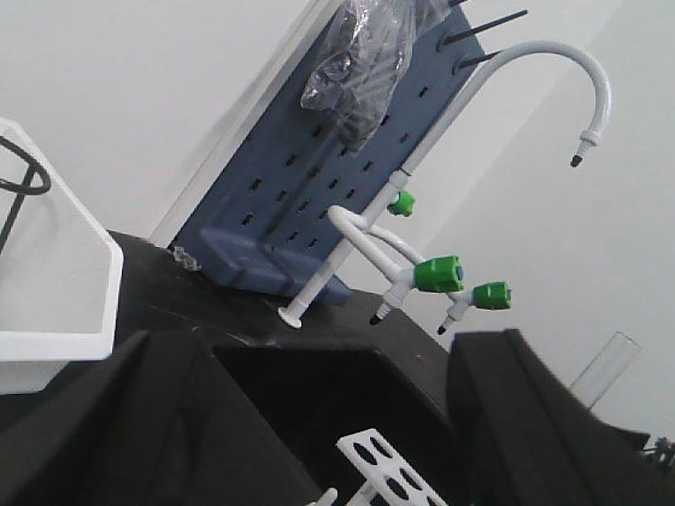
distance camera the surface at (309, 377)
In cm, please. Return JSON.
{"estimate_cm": 81.1}
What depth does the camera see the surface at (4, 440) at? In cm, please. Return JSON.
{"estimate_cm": 7.9}
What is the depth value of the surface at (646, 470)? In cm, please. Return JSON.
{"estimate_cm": 8.0}
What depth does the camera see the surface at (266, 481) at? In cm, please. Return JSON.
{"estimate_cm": 52.6}
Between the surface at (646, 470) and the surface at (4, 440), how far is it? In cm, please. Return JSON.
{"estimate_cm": 8.4}
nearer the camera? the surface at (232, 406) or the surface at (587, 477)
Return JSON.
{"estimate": "surface at (587, 477)"}
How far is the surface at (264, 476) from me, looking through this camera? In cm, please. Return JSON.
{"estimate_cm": 53.0}
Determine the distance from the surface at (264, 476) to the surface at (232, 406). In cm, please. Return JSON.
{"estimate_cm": 8.7}
